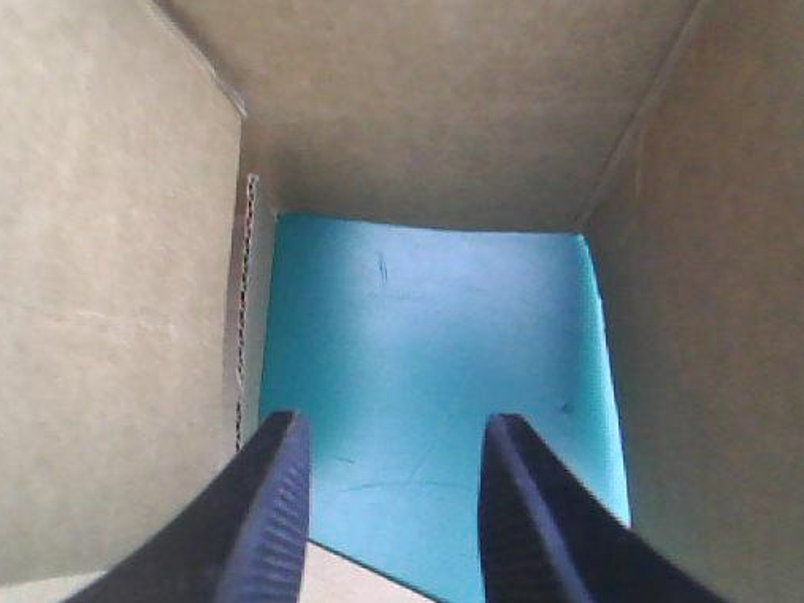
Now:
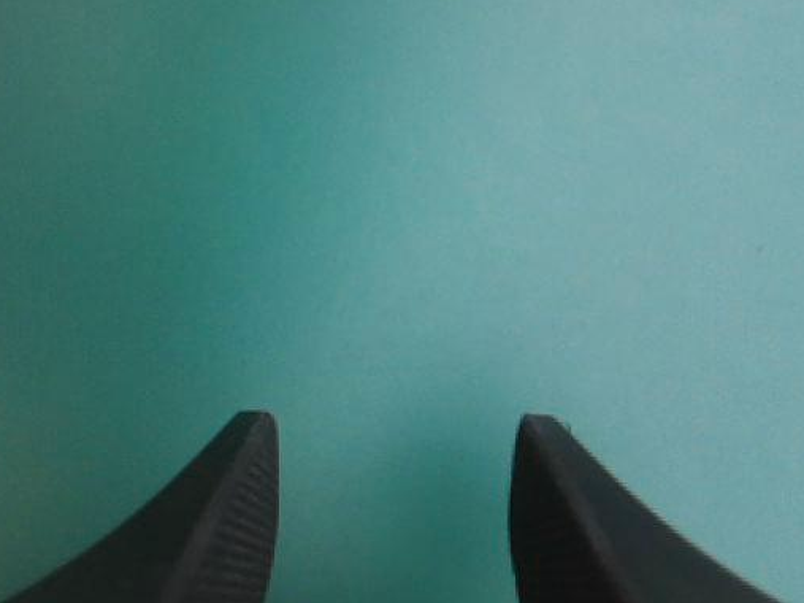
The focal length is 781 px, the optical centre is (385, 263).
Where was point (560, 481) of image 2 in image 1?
on the gripper
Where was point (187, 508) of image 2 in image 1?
on the gripper
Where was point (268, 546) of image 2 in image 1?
on the gripper
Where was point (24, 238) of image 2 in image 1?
out of view
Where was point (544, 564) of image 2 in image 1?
on the gripper
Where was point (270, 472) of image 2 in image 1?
on the gripper
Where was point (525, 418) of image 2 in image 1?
on the gripper
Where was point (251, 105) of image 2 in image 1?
out of view
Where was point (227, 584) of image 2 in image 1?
on the gripper
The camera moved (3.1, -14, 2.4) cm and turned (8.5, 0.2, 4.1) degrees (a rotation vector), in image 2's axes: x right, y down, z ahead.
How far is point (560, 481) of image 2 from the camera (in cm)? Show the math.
Match in image 1: it moves with the camera, so can't triangulate
Depth ≈ 9.6 cm
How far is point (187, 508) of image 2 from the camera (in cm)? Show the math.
Match in image 1: it moves with the camera, so can't triangulate
Depth ≈ 8.9 cm
